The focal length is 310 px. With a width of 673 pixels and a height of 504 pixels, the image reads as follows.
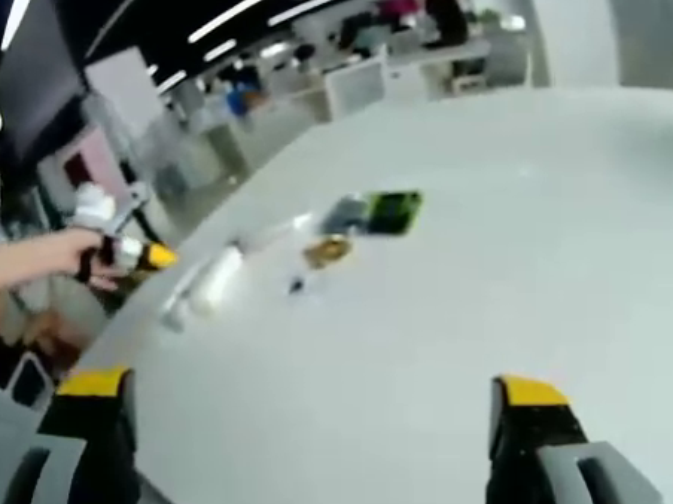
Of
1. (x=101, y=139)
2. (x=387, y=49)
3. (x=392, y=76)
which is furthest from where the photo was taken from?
(x=387, y=49)

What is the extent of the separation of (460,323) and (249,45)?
514.7cm

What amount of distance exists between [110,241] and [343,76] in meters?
1.63

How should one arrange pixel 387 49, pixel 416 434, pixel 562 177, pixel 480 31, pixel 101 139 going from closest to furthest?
pixel 416 434
pixel 562 177
pixel 101 139
pixel 480 31
pixel 387 49

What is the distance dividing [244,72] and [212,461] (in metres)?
5.00

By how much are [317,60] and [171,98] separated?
7.744 ft

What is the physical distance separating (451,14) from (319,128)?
3.66 m

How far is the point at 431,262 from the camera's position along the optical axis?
0.38 metres

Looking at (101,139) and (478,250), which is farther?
(101,139)

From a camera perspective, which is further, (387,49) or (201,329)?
(387,49)

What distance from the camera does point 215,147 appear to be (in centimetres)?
349.2

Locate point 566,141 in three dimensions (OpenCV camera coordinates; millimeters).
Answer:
(468, -209, 483)

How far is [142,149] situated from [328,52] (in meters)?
3.03

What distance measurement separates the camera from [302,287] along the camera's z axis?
16.73 inches

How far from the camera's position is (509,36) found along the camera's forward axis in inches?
57.96

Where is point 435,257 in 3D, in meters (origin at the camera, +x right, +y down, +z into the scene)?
(0.124, 0.008, 0.383)

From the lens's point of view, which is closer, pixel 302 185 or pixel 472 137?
pixel 472 137

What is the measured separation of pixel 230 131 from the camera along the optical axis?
9.734 feet

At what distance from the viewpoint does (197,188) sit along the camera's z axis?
3.79 meters

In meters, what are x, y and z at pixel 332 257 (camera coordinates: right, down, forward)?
(-0.005, 0.009, 0.453)

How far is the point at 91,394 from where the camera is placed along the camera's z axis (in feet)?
0.24

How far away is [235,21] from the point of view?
3722 mm

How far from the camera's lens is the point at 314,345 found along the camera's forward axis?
1.111ft
